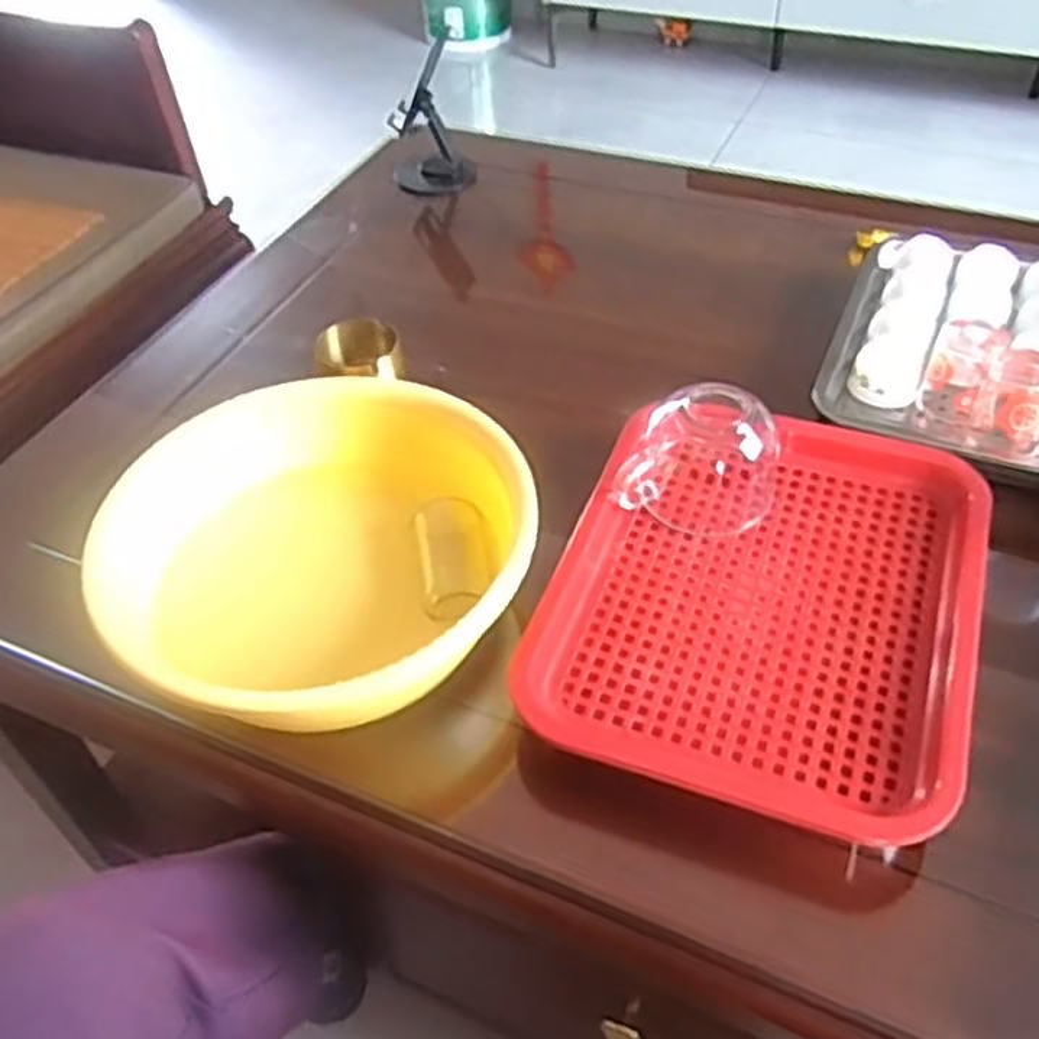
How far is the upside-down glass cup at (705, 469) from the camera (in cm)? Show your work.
Endpoints: (613, 480), (776, 479)
Actual span ≈ 11.9 cm
Span in pixels = √((776 - 613)² + (480 - 479)²) = 163 px
Focal length ≈ 980 px
Depth = focal length × actual span / span in pixels = 980 × 11.9 / 163 = 71.5 cm
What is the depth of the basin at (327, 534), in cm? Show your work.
Endpoints: (82, 546), (537, 546)
Actual span ≈ 32.4 cm
Span in pixels = 537 - 82 = 455 px
Depth = focal length × actual span / span in pixels = 980 × 32.4 / 455 = 69.8 cm
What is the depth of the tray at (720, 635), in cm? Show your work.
Endpoints: (514, 650), (966, 792)
Actual span ≈ 32.8 cm
Span in pixels = √((966 - 514)² + (792 - 650)²) = 474 px
Depth = focal length × actual span / span in pixels = 980 × 32.8 / 474 = 67.8 cm
